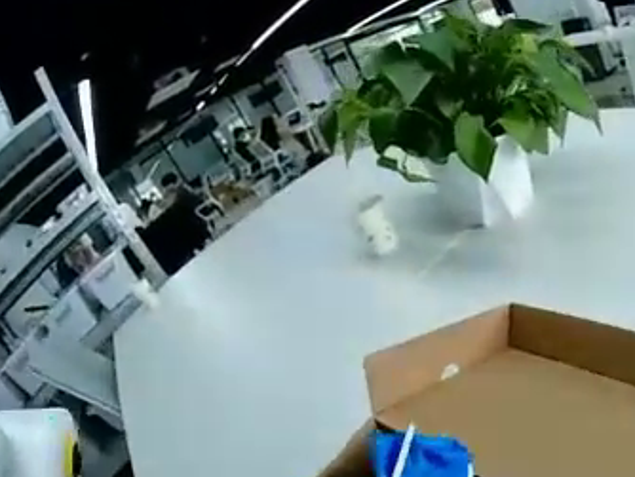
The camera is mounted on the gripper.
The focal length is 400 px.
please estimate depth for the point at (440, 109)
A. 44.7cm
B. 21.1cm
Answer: A
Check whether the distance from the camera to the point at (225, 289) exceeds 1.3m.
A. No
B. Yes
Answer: A
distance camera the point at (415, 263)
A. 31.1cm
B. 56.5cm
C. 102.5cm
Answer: B
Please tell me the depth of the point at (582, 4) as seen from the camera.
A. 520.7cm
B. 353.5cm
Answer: B
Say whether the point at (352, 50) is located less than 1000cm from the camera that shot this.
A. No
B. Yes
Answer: B
